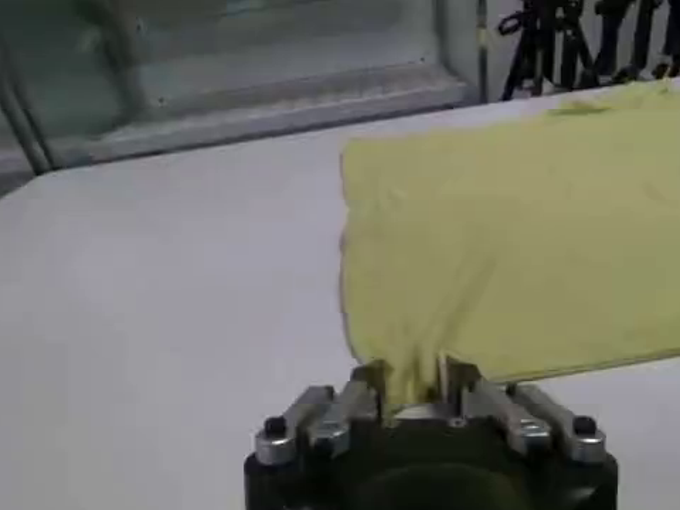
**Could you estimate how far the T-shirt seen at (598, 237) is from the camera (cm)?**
Roughly 30.9 centimeters from the viewpoint.

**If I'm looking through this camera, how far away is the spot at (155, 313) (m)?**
It's about 0.332 meters away.

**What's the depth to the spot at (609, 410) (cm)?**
Depth: 19.1 centimeters.

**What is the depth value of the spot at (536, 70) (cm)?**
Close to 114.2 centimeters.

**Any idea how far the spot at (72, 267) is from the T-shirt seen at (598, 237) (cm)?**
About 42.4 centimeters, straight-line.

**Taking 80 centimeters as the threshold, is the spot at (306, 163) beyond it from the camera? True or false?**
false

